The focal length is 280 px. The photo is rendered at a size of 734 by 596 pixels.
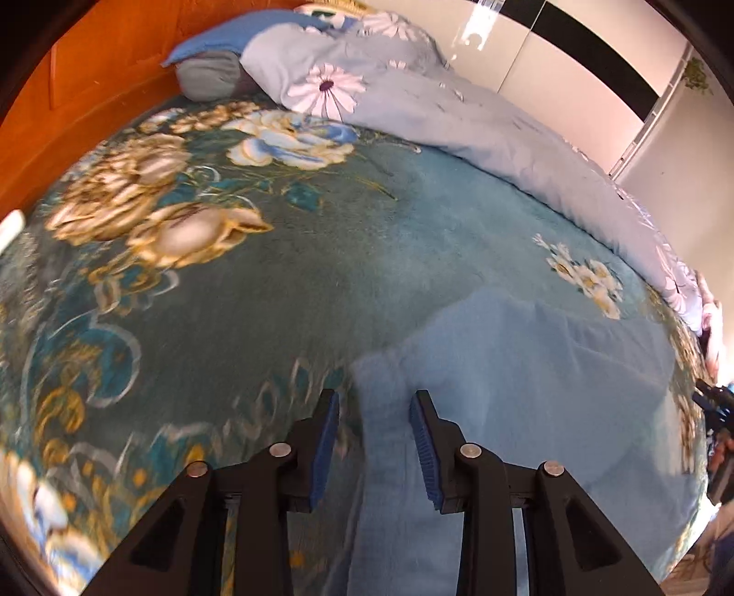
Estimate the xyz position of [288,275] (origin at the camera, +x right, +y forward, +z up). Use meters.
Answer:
(-0.061, 0.196, 0.032)

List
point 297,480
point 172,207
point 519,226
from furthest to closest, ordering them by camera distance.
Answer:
point 519,226, point 172,207, point 297,480

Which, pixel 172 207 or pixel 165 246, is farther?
pixel 172 207

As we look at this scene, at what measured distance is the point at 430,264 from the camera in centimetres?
23.9

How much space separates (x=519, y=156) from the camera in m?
0.37

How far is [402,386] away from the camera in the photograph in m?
0.17

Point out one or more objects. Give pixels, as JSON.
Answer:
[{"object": "blanket", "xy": [91, 389]}, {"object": "blue garment", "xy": [527, 412]}]

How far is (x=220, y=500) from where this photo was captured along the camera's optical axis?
0.06m

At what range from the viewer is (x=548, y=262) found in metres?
0.31

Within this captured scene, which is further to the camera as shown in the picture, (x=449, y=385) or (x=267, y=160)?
(x=267, y=160)

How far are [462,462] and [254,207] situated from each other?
0.25 meters

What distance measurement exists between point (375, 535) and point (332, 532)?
23mm

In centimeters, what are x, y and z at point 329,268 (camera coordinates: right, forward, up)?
(-3.2, 20.8, 3.8)

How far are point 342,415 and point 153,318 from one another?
0.14m

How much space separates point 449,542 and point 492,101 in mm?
1165

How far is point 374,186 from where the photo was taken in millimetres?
283

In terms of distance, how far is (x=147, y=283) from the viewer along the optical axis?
6.30 inches

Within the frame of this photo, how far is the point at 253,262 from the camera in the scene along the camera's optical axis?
0.638 ft
